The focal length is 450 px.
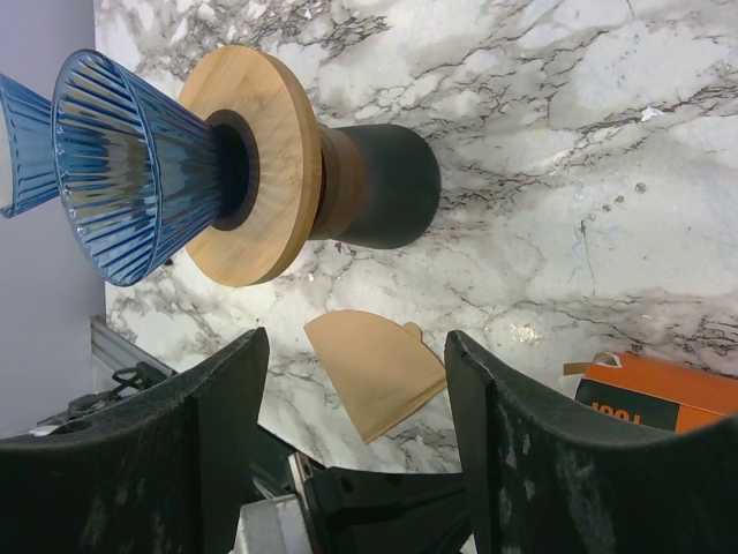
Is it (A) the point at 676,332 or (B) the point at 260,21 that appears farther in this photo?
(B) the point at 260,21

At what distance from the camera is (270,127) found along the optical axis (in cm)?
20.5

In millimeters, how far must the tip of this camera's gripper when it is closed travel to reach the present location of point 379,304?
213

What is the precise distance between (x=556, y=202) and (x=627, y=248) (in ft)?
0.155

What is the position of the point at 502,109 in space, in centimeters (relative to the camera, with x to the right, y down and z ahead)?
(8.1, -10.7, 28.1)

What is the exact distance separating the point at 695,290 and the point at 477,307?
0.404 feet

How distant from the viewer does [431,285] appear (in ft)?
1.080

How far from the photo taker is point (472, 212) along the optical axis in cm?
30.2

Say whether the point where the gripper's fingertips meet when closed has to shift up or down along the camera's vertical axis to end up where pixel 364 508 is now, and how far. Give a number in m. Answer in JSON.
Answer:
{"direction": "down", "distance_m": 0.089}

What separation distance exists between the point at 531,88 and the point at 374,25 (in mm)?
138

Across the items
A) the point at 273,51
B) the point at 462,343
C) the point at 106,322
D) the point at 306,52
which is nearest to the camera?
the point at 462,343

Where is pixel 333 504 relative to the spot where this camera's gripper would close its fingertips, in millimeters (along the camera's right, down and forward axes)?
(-12, 83, 56)

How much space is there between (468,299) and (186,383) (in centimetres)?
23.9

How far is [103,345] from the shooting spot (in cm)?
76.2

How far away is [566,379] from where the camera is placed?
26.1cm

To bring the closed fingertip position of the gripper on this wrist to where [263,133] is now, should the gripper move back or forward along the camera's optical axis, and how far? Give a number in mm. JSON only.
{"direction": "forward", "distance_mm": 59}

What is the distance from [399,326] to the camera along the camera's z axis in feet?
1.154

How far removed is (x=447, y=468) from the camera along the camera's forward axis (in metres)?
0.337

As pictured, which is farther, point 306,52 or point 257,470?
point 257,470

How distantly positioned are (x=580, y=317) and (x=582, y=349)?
19 millimetres

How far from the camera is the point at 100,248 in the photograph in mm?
211

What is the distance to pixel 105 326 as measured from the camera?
747 millimetres

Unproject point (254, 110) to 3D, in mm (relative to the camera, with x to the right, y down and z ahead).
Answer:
(-55, -79, 211)

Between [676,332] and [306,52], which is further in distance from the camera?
[306,52]

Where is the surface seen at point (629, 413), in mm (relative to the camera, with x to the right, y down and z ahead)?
(116, 60, 203)

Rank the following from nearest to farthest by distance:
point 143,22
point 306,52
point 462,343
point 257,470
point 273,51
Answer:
point 462,343 < point 306,52 < point 273,51 < point 257,470 < point 143,22

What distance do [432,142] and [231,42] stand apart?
267mm
